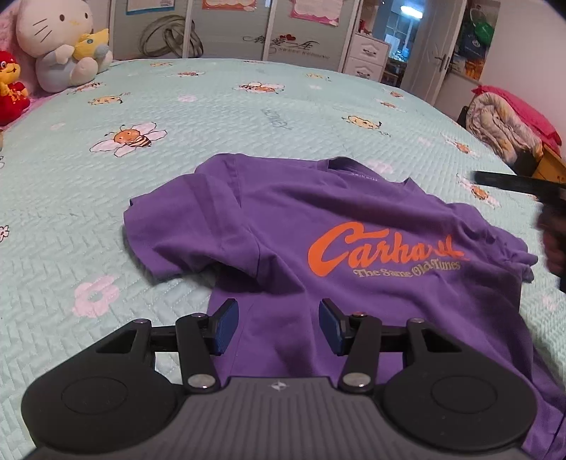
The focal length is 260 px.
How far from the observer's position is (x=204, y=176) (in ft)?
0.915

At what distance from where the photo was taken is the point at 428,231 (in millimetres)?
308

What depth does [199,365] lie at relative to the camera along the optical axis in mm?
65

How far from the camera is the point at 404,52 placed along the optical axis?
7.626ft

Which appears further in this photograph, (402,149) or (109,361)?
(402,149)

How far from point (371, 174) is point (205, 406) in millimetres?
414

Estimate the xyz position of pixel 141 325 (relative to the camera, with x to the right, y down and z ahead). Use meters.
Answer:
(-0.052, 0.032, 0.085)

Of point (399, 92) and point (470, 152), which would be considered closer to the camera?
point (470, 152)

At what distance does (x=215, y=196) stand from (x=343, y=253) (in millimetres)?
147

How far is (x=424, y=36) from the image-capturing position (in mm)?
1959

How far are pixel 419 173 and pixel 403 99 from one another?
2.818 feet

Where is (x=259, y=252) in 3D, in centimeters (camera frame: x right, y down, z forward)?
(-1.7, 1.1, 21.5)

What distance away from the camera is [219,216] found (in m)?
0.247

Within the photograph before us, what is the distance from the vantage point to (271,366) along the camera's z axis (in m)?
0.181

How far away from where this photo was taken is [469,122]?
1.313 metres

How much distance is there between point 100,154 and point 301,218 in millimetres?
351

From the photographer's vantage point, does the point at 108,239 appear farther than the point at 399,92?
No

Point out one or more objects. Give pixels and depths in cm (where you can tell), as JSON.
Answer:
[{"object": "mint quilted bed", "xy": [106, 198], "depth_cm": 28.1}, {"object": "orange script logo", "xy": [382, 251], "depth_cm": 28.2}, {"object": "red doll", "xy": [11, 91]}, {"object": "purple T-shirt", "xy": [318, 226], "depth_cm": 29.8}]
